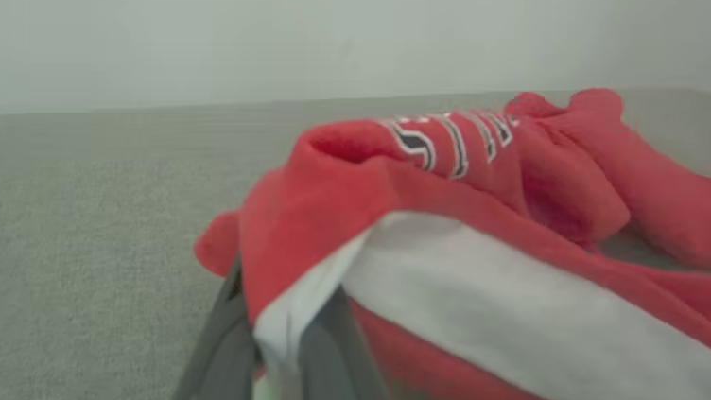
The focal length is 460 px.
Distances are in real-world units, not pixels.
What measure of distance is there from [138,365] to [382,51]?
1.704ft

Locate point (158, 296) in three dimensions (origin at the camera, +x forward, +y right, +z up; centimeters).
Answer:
(19.3, -8.8, -4.4)

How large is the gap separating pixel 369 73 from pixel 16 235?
0.483 metres

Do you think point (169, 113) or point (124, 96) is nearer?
point (169, 113)

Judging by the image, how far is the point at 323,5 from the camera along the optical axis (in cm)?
54.1

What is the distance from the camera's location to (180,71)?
514 millimetres

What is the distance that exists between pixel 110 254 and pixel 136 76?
36.0 cm

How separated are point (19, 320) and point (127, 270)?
0.050 metres

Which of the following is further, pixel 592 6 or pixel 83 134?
pixel 592 6

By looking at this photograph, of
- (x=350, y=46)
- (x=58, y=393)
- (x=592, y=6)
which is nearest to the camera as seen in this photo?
(x=58, y=393)

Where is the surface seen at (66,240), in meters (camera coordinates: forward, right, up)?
(0.210, -0.145, -0.020)

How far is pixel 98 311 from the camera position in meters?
0.180

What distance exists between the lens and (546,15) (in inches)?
26.32

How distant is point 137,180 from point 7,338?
12.2 cm

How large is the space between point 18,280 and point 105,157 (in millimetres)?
116

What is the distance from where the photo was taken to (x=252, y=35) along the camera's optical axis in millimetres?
527

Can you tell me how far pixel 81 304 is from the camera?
7.14 inches

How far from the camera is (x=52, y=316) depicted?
0.174 m

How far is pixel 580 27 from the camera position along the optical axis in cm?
70.1

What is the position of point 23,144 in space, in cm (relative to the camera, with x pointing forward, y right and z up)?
(28.2, -22.9, 4.0)

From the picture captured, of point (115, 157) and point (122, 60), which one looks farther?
point (122, 60)

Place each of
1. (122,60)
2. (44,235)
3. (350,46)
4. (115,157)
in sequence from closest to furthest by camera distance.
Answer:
(44,235) < (115,157) < (122,60) < (350,46)

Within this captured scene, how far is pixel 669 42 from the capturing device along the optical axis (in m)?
0.780
